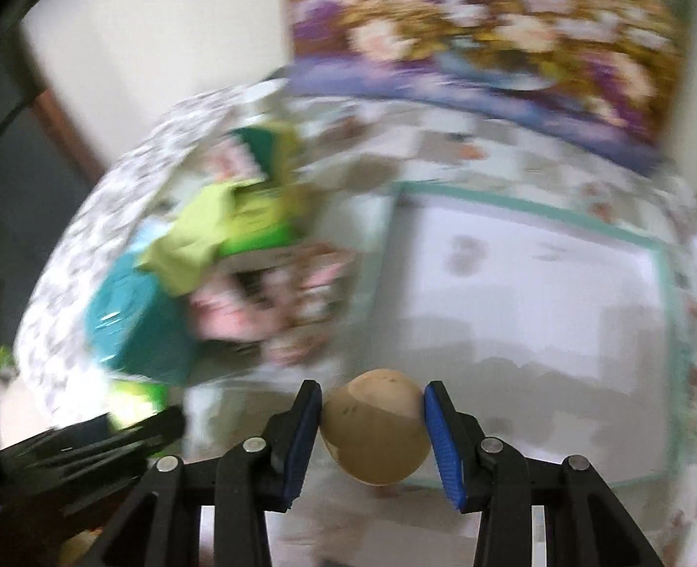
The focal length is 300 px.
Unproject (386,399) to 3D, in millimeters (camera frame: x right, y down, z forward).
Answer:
(16, 48, 119)

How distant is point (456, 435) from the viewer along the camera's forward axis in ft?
0.26

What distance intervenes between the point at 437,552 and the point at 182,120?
732 mm

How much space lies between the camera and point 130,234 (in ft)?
1.00

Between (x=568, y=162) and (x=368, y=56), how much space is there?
315 mm

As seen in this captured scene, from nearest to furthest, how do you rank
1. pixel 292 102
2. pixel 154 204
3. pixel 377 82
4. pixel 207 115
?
pixel 154 204
pixel 377 82
pixel 292 102
pixel 207 115

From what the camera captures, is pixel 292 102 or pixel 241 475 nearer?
pixel 241 475

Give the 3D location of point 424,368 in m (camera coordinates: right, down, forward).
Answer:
(0.053, 0.059, 0.202)

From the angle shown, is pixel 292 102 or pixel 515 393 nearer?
pixel 515 393

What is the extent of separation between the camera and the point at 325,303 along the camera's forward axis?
21.6 centimetres

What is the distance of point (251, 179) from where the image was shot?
9.09 inches

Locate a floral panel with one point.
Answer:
(486, 36)

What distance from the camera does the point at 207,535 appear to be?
15.2 cm

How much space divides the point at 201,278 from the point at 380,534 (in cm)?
21.1

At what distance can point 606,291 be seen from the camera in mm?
203

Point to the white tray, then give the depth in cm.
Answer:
(535, 276), 22.1 cm

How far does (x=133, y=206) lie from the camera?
0.36 m

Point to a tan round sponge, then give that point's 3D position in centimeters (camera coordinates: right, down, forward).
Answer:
(375, 436), at (1.1, 6.3, 11.3)

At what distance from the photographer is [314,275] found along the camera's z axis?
0.726 feet
